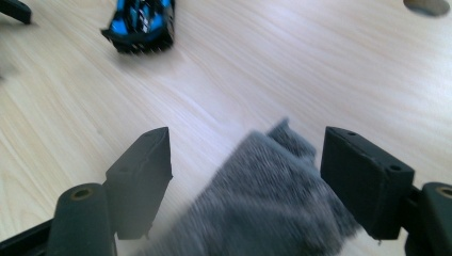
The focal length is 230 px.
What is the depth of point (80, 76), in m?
0.245
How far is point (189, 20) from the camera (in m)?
0.280
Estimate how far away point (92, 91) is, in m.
0.234
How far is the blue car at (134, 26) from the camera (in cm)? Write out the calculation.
Physical size ≈ 6.4 cm
Edge pixels: (109, 26), (173, 26)
Apparent size = 173 − 109 = 64 px
Distance from the camera = focal length × physical size ÷ apparent size = 230 × 6.4 ÷ 64 = 23.0 cm
